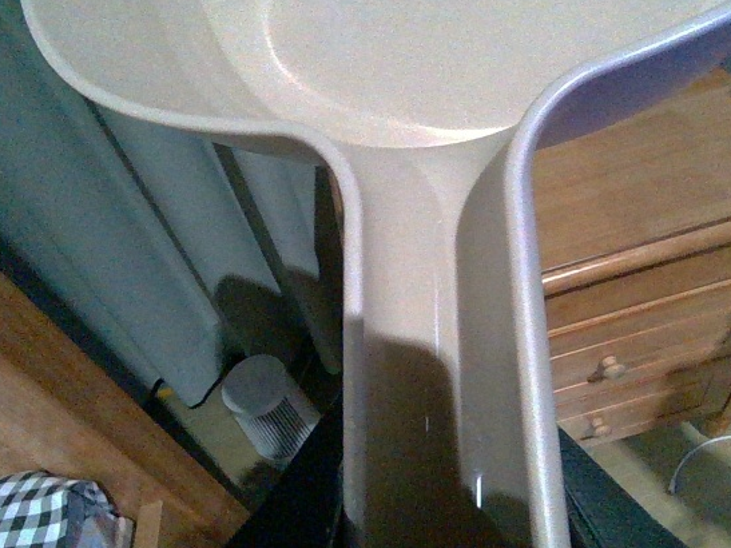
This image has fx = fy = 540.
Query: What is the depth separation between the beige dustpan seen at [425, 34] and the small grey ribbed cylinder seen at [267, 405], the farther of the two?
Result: roughly 65.1 cm
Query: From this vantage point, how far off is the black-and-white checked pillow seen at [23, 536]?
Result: roughly 40.8 cm
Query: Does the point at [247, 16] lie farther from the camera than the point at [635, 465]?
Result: no
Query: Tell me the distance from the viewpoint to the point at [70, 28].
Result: roughly 14.0 cm
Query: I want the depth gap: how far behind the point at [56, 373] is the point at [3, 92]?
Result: roughly 21.6 cm
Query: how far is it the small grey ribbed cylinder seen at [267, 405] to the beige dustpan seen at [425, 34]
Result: roughly 72.7 cm
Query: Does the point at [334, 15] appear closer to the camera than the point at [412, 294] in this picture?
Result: no
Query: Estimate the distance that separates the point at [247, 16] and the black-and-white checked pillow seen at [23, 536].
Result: roughly 42.3 cm
